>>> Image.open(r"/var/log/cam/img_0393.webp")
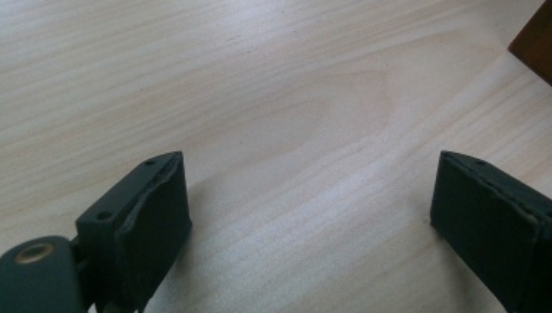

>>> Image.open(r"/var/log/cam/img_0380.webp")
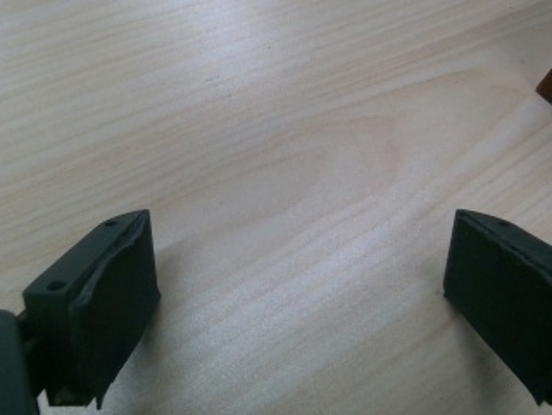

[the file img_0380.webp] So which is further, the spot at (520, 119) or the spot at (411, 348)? the spot at (520, 119)
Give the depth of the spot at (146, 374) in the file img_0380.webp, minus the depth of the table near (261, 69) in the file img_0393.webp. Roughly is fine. -0.04 m
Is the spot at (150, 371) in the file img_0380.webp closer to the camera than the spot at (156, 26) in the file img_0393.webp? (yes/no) yes
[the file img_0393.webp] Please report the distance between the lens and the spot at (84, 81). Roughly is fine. 0.13 m
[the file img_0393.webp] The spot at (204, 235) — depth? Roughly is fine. 0.10 m
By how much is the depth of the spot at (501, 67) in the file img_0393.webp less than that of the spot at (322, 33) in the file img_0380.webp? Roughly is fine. 0.02 m
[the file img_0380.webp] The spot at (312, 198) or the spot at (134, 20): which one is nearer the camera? the spot at (312, 198)
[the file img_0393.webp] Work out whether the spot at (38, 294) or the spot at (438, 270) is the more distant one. the spot at (438, 270)
